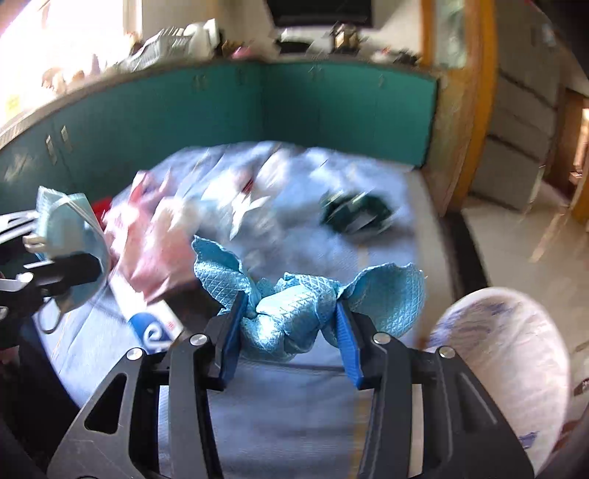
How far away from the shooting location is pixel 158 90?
656mm

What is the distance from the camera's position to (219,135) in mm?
1153

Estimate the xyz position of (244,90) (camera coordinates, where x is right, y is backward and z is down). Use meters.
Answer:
(-0.312, -1.243, -0.987)

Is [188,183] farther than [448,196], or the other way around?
[448,196]

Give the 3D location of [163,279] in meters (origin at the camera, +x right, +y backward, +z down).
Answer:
(-0.094, -0.144, 0.030)

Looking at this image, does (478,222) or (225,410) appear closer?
(225,410)

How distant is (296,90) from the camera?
1.395 metres

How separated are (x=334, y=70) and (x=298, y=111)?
42.1 cm

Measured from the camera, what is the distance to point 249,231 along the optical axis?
0.181 meters

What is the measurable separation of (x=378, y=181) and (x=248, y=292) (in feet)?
1.030

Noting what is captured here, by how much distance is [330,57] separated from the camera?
3.801 ft

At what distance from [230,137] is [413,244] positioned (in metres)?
1.304

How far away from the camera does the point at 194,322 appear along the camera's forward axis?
6.87 inches

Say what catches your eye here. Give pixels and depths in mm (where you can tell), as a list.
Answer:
- blue cloth [295,309]: 96 mm
- white bag [515,368]
- desk [295,424]: 115 mm

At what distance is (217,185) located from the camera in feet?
0.819

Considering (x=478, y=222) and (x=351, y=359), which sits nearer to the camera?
(x=351, y=359)

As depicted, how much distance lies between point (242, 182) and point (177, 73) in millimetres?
935

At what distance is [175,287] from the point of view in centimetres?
14.9
